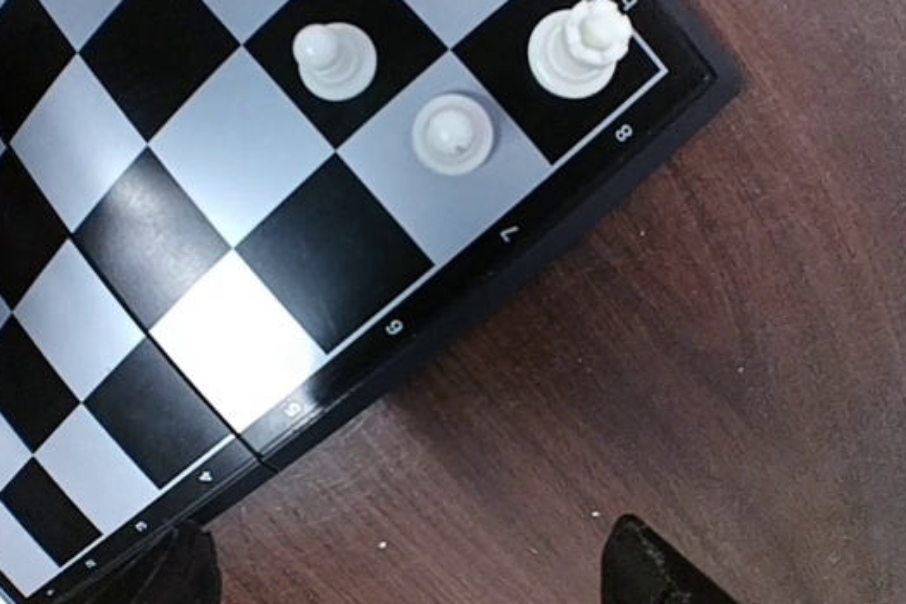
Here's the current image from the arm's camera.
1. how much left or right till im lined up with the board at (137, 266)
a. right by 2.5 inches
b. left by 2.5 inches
b.
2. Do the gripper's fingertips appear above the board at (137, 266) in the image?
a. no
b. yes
a.
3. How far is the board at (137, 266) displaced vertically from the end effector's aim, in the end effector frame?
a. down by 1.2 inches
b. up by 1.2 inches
b.
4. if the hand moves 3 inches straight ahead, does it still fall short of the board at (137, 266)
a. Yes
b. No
b.
